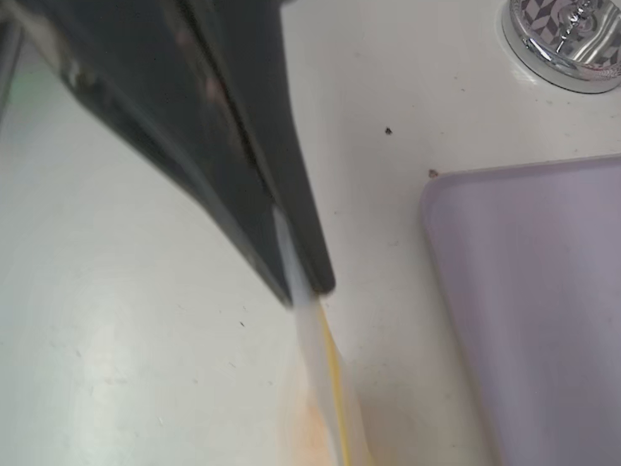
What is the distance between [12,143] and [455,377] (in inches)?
13.85

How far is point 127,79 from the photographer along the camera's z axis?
0.250 ft

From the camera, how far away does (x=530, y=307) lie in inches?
12.40

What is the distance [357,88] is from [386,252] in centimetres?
16.1

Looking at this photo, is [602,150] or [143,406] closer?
[143,406]

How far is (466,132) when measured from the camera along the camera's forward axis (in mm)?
397

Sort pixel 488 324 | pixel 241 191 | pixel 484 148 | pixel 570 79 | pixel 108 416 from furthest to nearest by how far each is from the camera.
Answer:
pixel 570 79 > pixel 484 148 > pixel 488 324 > pixel 108 416 > pixel 241 191

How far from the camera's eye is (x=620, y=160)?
403 mm

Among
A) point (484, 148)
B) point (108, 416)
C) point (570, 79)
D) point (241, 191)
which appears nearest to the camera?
point (241, 191)

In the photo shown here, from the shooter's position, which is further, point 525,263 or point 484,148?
point 484,148

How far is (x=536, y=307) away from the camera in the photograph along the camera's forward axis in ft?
1.035

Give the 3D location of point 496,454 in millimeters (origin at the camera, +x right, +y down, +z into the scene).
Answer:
(121, 134, 257)

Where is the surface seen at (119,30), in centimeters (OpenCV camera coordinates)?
(-3.1, -3.0, 7.4)

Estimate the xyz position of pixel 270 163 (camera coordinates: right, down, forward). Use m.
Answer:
(-0.008, -0.013, 0.090)

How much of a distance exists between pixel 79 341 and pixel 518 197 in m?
0.353

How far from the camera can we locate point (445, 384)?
11.00 inches

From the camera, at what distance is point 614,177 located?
393 mm

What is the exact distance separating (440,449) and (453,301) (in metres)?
0.100

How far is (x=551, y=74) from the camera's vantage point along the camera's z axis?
0.439m

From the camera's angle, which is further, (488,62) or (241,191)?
(488,62)

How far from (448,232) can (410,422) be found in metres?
0.146

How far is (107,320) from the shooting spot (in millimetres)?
274

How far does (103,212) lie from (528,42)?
1.424 feet
